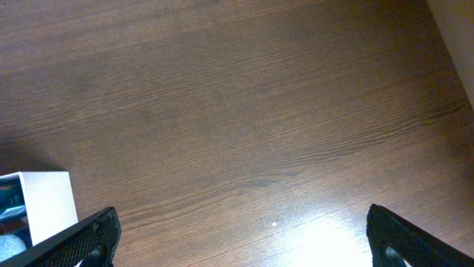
Q: What's the along-axis gap between the gripper tips and the container seen at (x=44, y=200)? Roughly is fine. Reply in plain English.
A: The container seen at (x=44, y=200): 6 inches.
Q: to reach the container seen at (x=44, y=200) do the jaws go right? Yes or no?
A: no
